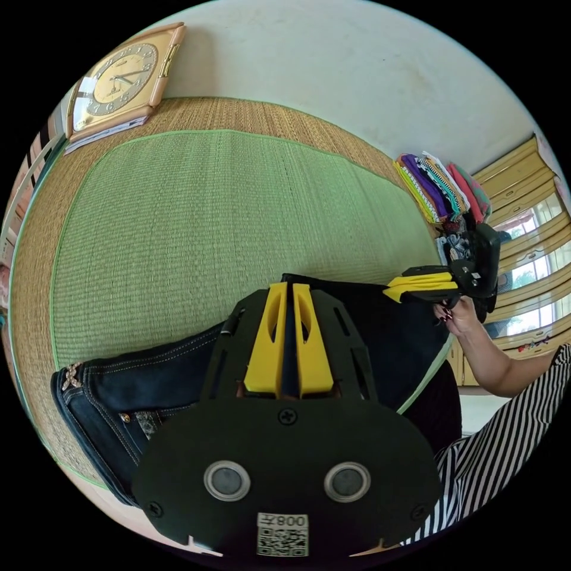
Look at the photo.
The point at (322,275) is farther from the camera than the point at (266,279) by 1.7 inches.
The scene depth at the point at (298,248) is 11.9 inches.
From the camera's viewpoint, the closer of the point at (282,223) and the point at (322,152) is the point at (282,223).
